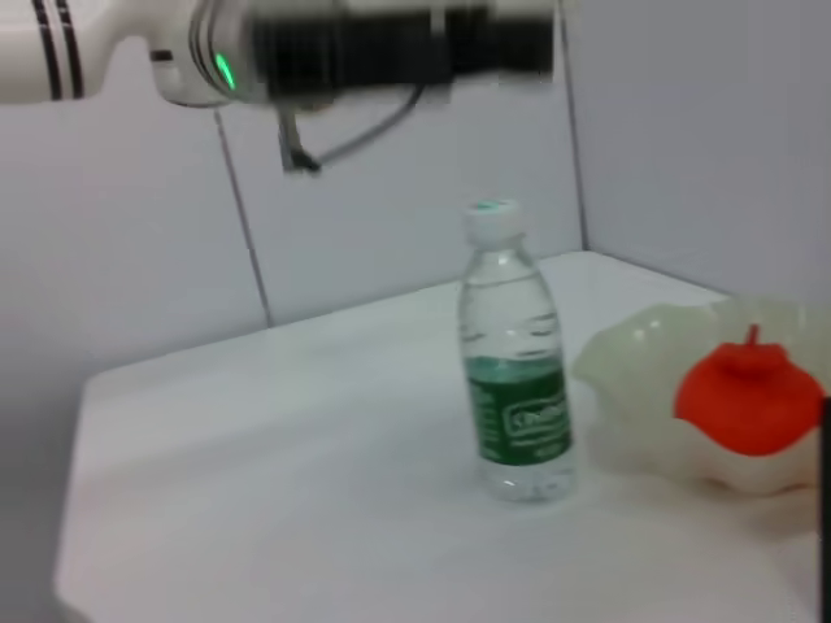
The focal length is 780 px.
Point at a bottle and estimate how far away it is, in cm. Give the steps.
Location: (518, 354)
Edge pixels: (494, 201), (529, 500)
Apparent size = √((529 − 494)² + (500 − 201)²) = 301 px
Actual size ≈ 17.8 cm
Depth = focal length × actual size ÷ apparent size = 780 × 17.8 ÷ 301 = 46.1 cm
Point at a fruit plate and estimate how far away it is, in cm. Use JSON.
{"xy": [649, 391], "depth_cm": 54.8}
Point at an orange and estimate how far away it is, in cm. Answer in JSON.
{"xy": [747, 396], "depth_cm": 44.9}
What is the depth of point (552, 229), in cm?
95.7
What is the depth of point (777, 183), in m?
0.651
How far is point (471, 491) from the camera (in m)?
0.496
